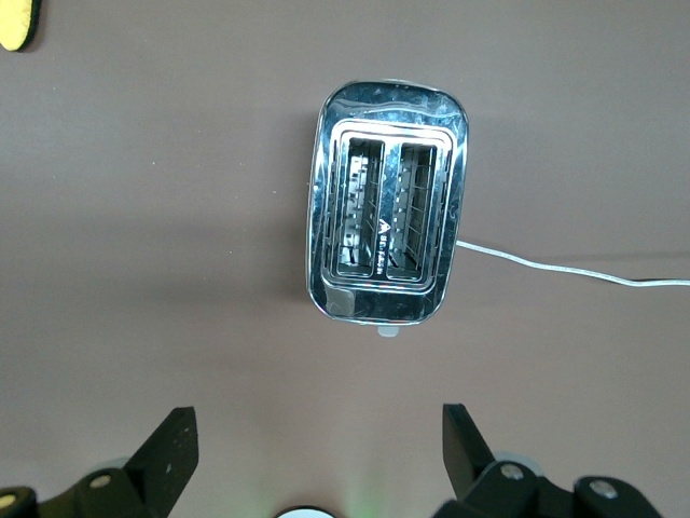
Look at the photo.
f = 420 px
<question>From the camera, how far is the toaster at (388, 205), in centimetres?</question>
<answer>roughly 42.3 centimetres</answer>
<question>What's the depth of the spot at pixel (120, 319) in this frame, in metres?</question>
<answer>roughly 0.631 metres</answer>
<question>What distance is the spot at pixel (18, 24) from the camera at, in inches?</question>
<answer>roughly 21.1 inches</answer>
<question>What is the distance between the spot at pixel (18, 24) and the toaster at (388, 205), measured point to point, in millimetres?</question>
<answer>roughly 540 millimetres</answer>
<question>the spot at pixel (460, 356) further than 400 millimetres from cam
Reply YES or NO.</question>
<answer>YES</answer>
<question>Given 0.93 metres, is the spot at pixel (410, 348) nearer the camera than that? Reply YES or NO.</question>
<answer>YES</answer>
